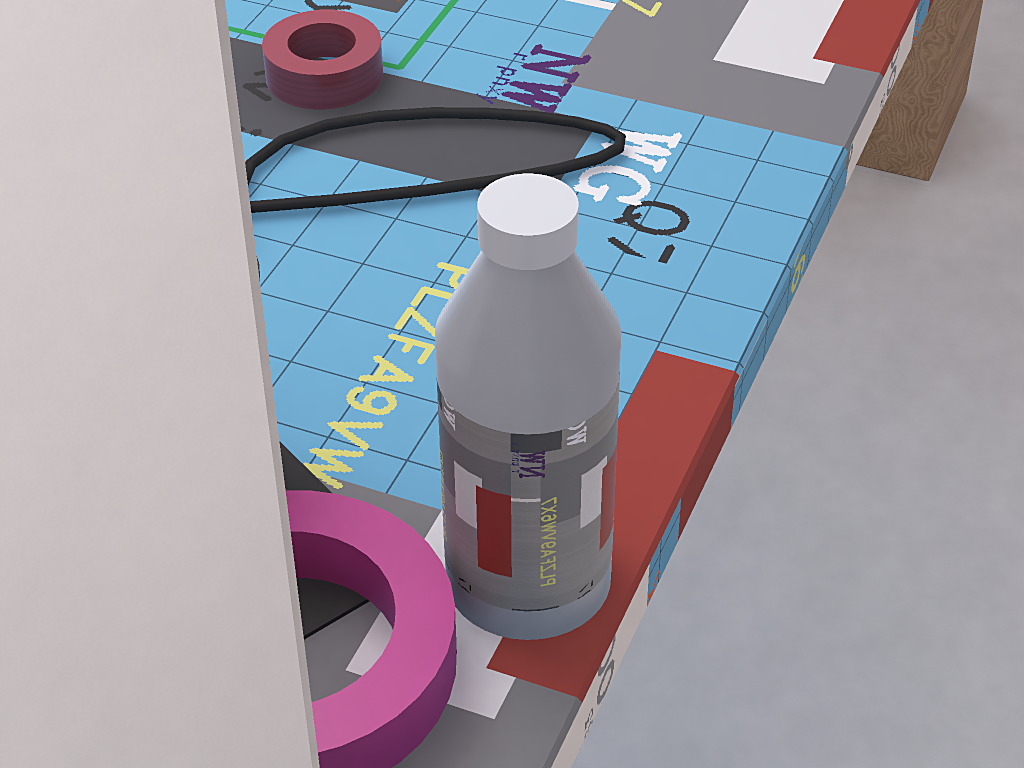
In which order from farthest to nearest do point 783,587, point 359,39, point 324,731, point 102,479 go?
1. point 783,587
2. point 359,39
3. point 324,731
4. point 102,479

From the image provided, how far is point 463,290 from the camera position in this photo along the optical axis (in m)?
0.593

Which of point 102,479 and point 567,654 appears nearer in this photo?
point 102,479

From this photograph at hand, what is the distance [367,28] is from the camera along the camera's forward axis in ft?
2.990

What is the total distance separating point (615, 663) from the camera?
68.1 cm

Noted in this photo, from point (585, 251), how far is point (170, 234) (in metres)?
0.507

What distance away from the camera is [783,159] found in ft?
2.839

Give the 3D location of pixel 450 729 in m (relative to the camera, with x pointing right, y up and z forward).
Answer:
(-0.020, -0.113, 0.636)

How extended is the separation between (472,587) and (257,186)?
27.0 centimetres

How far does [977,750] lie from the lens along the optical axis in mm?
1560

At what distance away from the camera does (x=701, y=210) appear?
0.838 metres

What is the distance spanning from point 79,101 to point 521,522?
34.9 cm

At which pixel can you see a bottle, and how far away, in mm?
(528, 419), 592 mm

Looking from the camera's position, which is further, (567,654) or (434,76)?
(434,76)

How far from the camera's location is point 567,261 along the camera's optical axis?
581 millimetres

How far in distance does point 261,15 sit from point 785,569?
901mm

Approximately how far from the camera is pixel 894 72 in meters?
0.945

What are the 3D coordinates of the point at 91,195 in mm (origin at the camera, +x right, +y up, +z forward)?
(-66, 30, 304)
